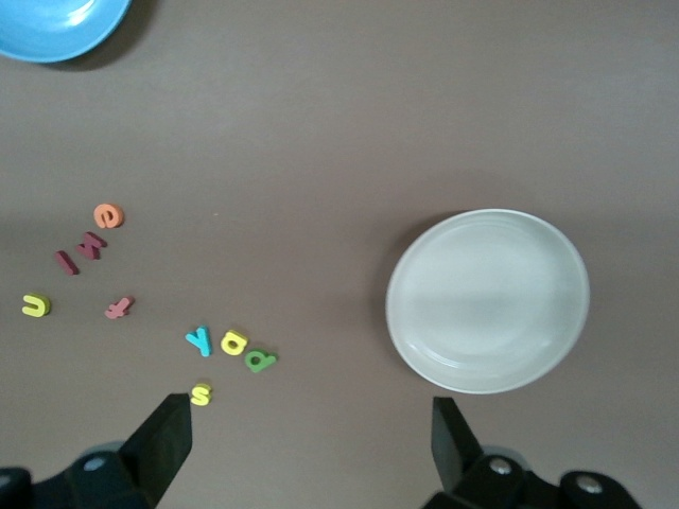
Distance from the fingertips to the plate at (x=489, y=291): 310 mm.
